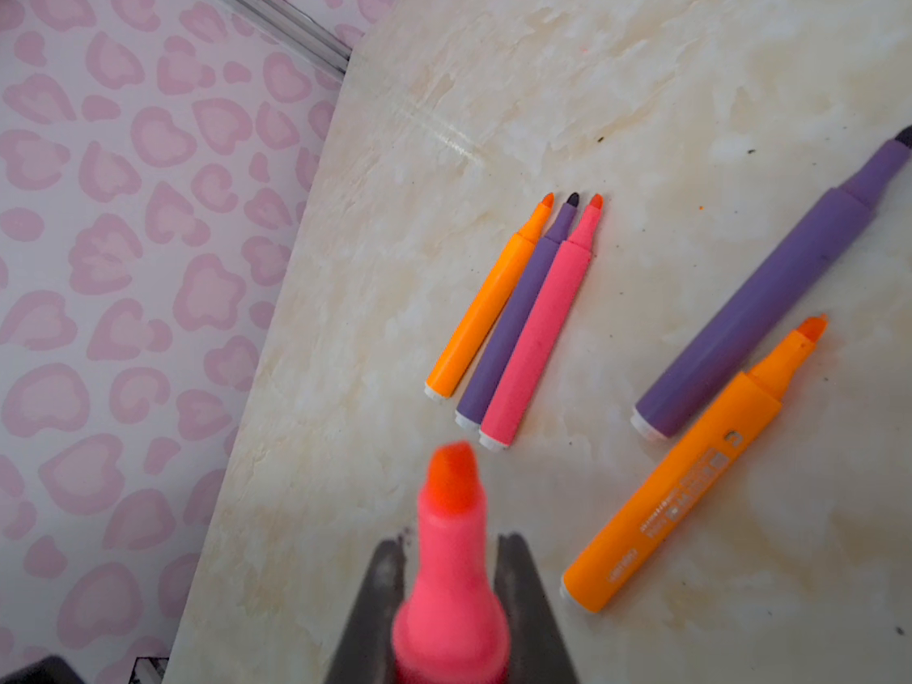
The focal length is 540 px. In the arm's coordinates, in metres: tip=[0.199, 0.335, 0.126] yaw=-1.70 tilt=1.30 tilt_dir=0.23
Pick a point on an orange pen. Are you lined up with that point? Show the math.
Orange pen: pixel (748, 403)
Going straight down, the gripper lands at: (438, 572)
Error right in the image ≈ 0.016 m
Error up in the image ≈ 0.052 m
Image right, in the arm's axes = (cos(yaw), sin(yaw)) = (cos(-1.70), sin(-1.70)) = (-0.129, -0.992)
Image up, in the arm's axes = (-sin(yaw), cos(yaw)) = (0.992, -0.129)
Move = error right × image right + error up × image up = 0.016 × (-0.129, -0.992) + 0.052 × (0.992, -0.129) = (0.050, -0.023) m
Goal = tip + move = (0.199, 0.335) + (0.050, -0.023) = (0.249, 0.312) m
Distance to move = √(0.050² + (-0.023)²) = 0.055 m
Lined up (within 0.02 m)? 0.055 ≥ 0.02, so no
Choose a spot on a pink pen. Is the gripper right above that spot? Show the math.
Pink pen: pixel (532, 352)
Going straight down, the gripper lands at: (438, 572)
Error right in the image ≈ -0.066 m (as if seen from straight overhead; perspective puts the point's pixel right of the landing spot)
Error up in the image ≈ 0.104 m
Image right, in the arm's axes = (cos(yaw), sin(yaw)) = (cos(-1.70), sin(-1.70)) = (-0.129, -0.992)
Image up, in the arm's axes = (-sin(yaw), cos(yaw)) = (0.992, -0.129)
Move = error right × image right + error up × image up = -0.066 × (-0.129, -0.992) + 0.104 × (0.992, -0.129) = (0.112, 0.052) m
Goal = tip + move = (0.199, 0.335) + (0.112, 0.052) = (0.311, 0.387) m
Distance to move = √(0.112² + 0.052²) = 0.123 m
Lined up (within 0.02 m)? 0.123 ≥ 0.02, so no
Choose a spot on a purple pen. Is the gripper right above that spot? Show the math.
Purple pen: pixel (705, 366)
Going straight down, the gripper lands at: (438, 572)
Error right in the image ≈ 0.007 m
Error up in the image ≈ 0.068 m
Image right, in the arm's axes = (cos(yaw), sin(yaw)) = (cos(-1.70), sin(-1.70)) = (-0.129, -0.992)
Image up, in the arm's axes = (-sin(yaw), cos(yaw)) = (0.992, -0.129)
Move = error right × image right + error up × image up = 0.007 × (-0.129, -0.992) + 0.068 × (0.992, -0.129) = (0.067, -0.016) m
Goal = tip + move = (0.199, 0.335) + (0.067, -0.016) = (0.266, 0.319) m
Distance to move = √(0.067² + (-0.016)²) = 0.069 m
Lined up (within 0.02 m)? 0.069 ≥ 0.02, so no
